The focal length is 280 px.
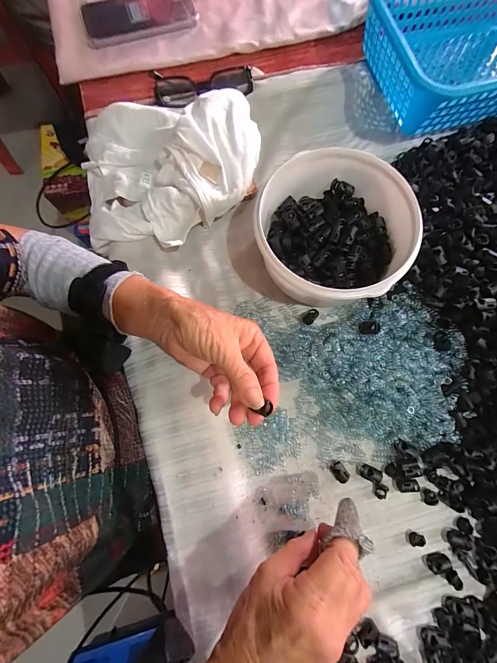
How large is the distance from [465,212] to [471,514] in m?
0.310

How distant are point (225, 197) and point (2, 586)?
1.233 ft

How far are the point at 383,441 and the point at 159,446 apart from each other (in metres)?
0.235

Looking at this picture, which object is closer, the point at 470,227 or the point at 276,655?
the point at 276,655

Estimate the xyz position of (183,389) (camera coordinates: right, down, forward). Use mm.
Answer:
(-69, 63, 307)

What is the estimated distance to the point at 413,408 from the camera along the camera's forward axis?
27.7cm

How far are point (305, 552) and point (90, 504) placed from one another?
0.671 feet

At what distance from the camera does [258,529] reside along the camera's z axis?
28.2cm

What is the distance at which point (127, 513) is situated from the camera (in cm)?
32.8

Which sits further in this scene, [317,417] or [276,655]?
[317,417]

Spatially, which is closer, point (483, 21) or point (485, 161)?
point (485, 161)

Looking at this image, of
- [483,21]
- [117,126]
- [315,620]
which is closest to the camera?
[315,620]

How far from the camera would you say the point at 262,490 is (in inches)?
11.46

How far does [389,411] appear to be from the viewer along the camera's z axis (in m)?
0.282

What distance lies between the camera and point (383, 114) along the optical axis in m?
0.388

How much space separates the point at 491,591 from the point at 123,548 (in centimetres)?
37.4

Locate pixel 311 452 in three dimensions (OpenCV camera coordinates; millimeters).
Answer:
(68, 129, 299)

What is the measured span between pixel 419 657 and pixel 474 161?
0.518 m

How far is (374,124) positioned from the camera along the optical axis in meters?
0.389

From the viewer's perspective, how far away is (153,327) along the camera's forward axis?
0.258 meters

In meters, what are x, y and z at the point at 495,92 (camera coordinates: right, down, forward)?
(0.283, -0.272, 0.317)

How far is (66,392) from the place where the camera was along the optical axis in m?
0.278

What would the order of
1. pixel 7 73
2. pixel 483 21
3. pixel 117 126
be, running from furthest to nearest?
pixel 7 73, pixel 483 21, pixel 117 126
